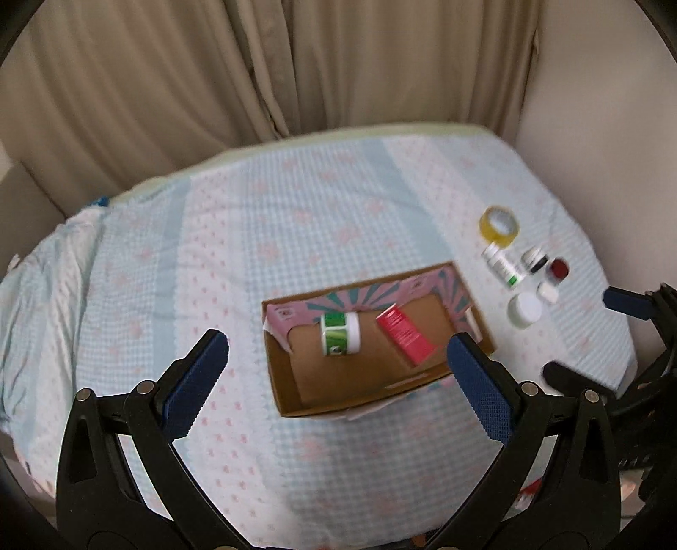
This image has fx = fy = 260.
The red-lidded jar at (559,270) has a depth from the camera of 41.8cm.
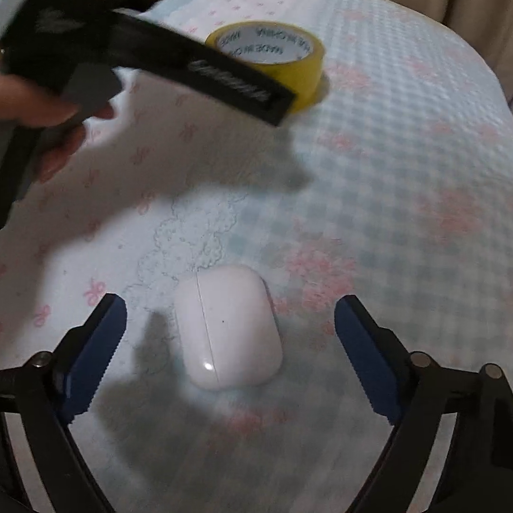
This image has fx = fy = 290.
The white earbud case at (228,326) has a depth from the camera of 11.4cm.
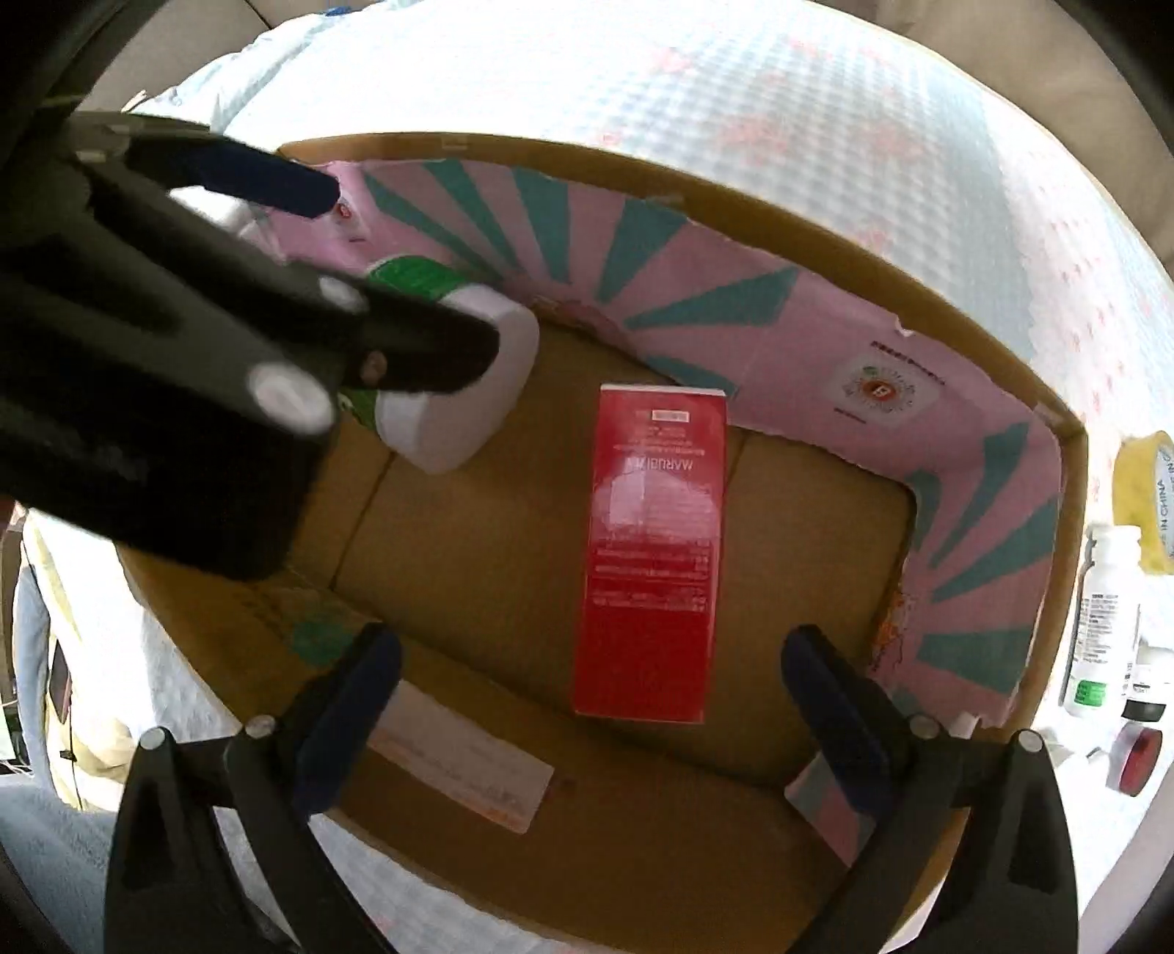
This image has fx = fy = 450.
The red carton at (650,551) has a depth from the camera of 13.4cm.
